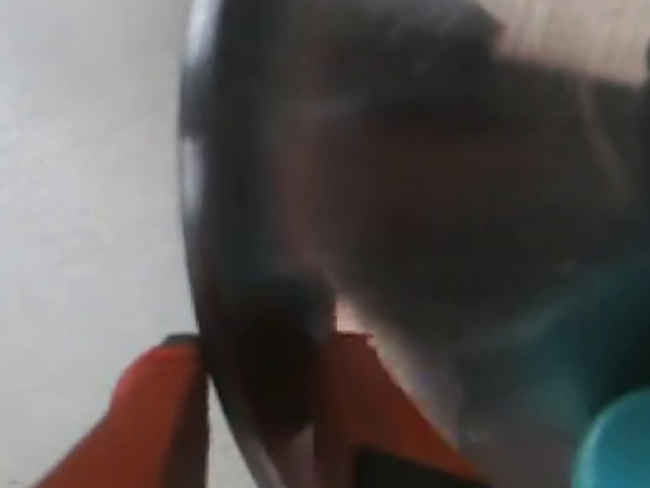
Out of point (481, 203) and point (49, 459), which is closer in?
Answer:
point (481, 203)
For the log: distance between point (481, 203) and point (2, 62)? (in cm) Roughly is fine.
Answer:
7 centimetres
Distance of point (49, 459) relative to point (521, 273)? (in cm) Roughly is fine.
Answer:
9 centimetres
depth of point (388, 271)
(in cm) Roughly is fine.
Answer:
12 centimetres
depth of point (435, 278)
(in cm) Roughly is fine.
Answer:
12 centimetres
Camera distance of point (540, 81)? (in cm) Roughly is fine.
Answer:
11 centimetres
